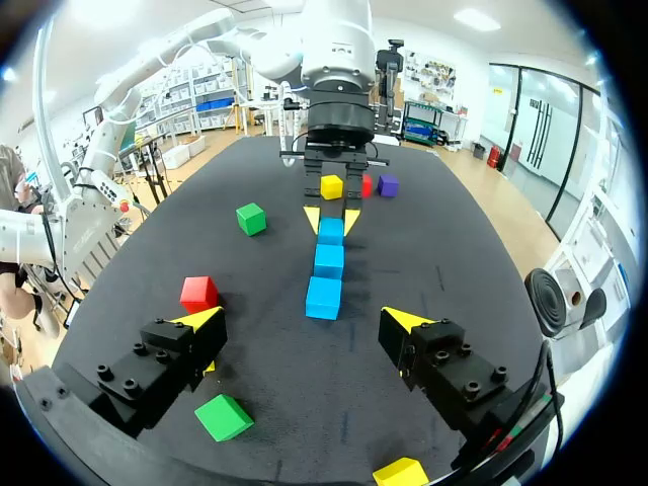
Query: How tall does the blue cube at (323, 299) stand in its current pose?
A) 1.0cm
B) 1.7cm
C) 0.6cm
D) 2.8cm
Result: D) 2.8cm
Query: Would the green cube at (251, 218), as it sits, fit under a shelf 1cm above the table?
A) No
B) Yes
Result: A) No
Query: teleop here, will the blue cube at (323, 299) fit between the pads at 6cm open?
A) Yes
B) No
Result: A) Yes
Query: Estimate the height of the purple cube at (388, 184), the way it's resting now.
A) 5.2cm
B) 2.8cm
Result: B) 2.8cm
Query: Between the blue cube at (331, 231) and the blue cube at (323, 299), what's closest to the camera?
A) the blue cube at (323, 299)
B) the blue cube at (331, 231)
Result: A) the blue cube at (323, 299)
